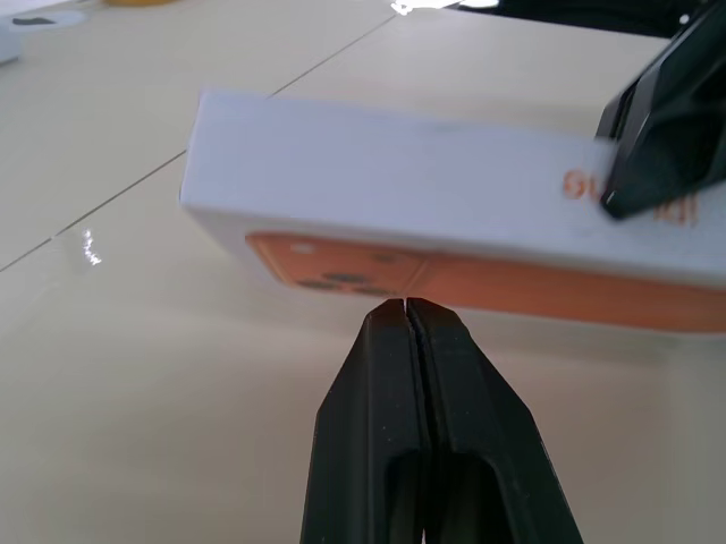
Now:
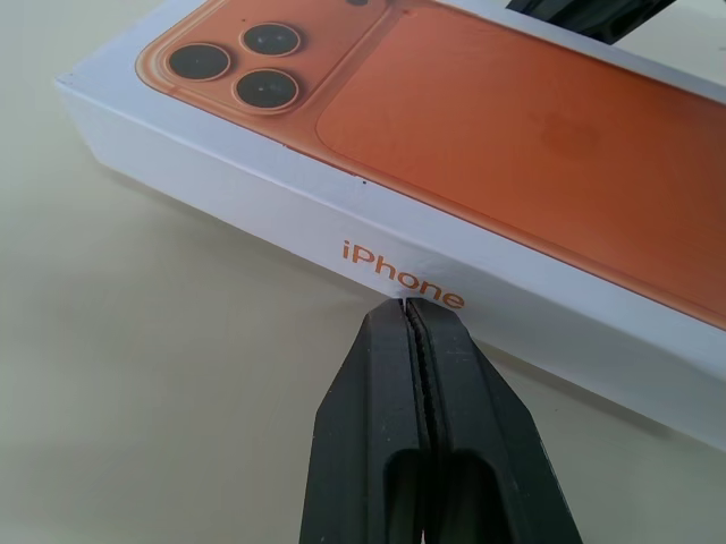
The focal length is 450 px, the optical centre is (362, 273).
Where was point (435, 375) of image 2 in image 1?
on the gripper
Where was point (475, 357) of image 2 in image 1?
on the gripper
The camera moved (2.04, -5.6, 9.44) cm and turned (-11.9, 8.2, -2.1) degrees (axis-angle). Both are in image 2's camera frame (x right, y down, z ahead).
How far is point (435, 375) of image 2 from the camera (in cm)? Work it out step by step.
Match in image 1: it moves with the camera, so can't triangulate
Depth by eye ≈ 6.7 cm
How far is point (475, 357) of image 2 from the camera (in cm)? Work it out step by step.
Match in image 1: it moves with the camera, so can't triangulate
Depth by eye ≈ 7.0 cm
